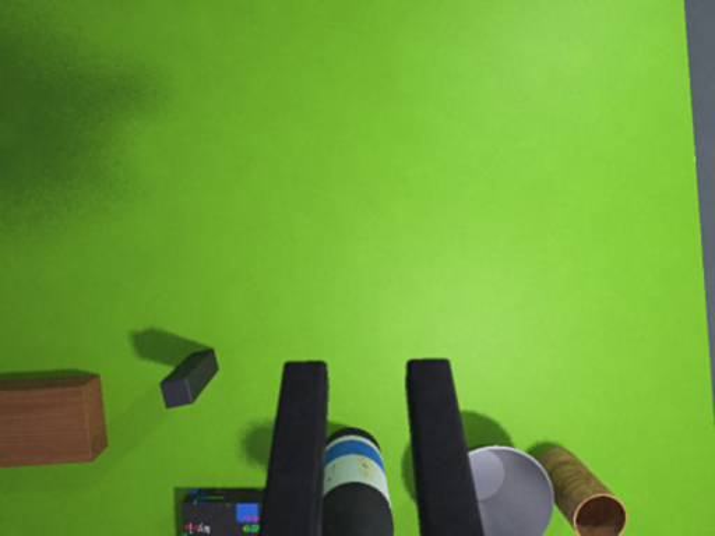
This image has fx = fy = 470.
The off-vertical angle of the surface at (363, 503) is 24 deg.
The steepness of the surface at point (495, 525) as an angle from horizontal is 60 deg.
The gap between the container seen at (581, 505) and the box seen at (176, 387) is 0.274 meters.
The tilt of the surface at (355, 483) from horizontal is 90 deg.
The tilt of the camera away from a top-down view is 7 deg.
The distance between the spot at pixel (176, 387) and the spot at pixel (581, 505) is 0.322 meters.
